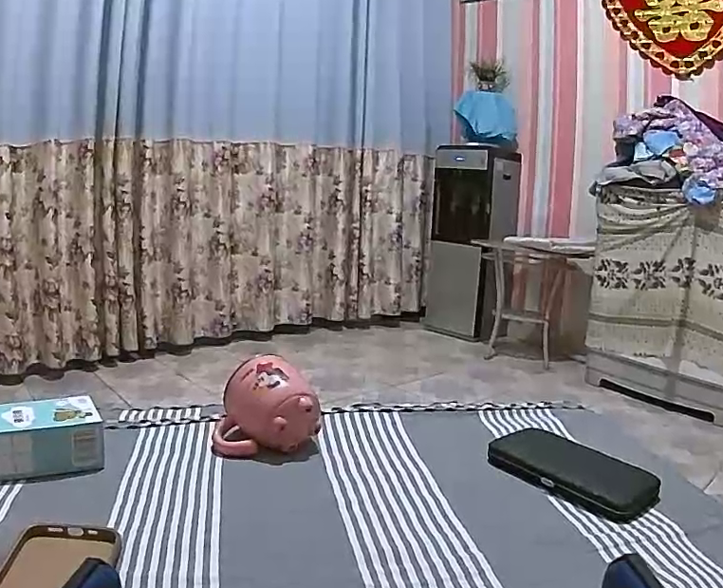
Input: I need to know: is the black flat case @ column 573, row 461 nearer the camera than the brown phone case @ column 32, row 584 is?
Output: no
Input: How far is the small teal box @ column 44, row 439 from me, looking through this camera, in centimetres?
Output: 42.6 centimetres
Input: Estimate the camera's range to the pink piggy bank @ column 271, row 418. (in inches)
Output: 19.4 inches
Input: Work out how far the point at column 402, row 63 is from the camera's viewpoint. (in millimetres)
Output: 3082 millimetres
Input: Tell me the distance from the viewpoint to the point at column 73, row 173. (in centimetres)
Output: 210.2 centimetres
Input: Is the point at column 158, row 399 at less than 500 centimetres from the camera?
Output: yes
